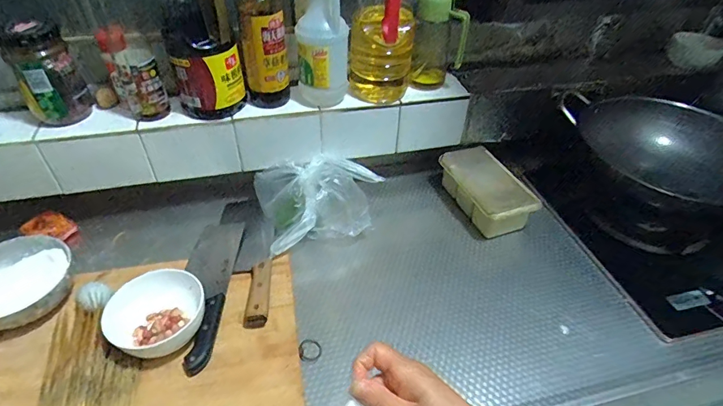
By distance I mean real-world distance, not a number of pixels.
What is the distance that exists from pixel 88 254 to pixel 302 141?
1.417 feet

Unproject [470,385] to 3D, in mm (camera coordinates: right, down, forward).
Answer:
(154, 258, 594)

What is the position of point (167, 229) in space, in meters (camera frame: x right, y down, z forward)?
(-0.368, 0.051, 0.800)

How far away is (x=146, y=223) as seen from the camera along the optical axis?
0.813 meters

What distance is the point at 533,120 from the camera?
88.1cm

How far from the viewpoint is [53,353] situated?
568mm

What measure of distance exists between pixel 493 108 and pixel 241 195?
538 millimetres

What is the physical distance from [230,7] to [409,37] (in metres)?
0.305

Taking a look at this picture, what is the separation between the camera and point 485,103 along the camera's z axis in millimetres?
843

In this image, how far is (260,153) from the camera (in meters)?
0.798

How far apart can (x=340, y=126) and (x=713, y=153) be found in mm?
737

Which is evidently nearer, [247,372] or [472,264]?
[247,372]

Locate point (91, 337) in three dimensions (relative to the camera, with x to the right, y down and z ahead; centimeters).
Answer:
(-36.9, 18.4, 57.7)

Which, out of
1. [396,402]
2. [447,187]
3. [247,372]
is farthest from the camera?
[447,187]

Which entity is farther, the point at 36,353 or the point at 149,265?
the point at 149,265

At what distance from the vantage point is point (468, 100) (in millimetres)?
831

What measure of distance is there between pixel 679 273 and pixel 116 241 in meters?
1.242

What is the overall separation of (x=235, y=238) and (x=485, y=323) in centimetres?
45.7

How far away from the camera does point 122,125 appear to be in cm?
72.1

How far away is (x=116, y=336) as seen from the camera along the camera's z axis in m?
0.583

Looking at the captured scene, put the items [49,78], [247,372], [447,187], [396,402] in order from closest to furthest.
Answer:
[396,402] → [247,372] → [49,78] → [447,187]

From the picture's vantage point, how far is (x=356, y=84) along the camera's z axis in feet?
2.581

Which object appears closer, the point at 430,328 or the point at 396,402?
the point at 396,402
